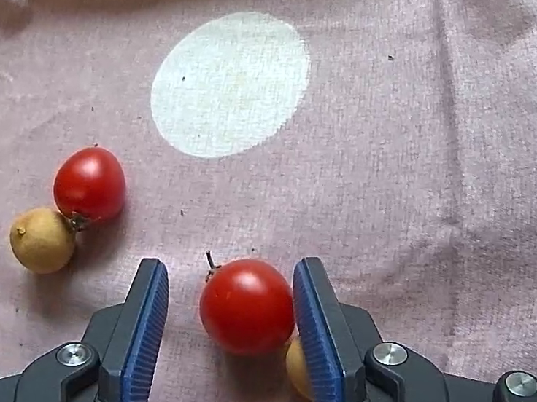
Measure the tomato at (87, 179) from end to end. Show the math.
True size: about 2.9 cm
Edge pixels: (81, 149), (97, 223)
Apparent size = sqrt((97 - 81)^2 + (223 - 149)^2) = 76 px
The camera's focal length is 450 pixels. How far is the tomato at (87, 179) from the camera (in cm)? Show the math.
Distance = focal length * true size / apparent size = 450 * 2.9 / 76 = 17.2 cm
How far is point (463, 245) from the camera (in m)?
0.114
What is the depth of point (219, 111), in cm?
18.0
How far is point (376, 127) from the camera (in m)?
0.151
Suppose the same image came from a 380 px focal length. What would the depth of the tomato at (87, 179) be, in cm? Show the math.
Distance = focal length * true size / apparent size = 380 * 2.9 / 76 = 14.5 cm
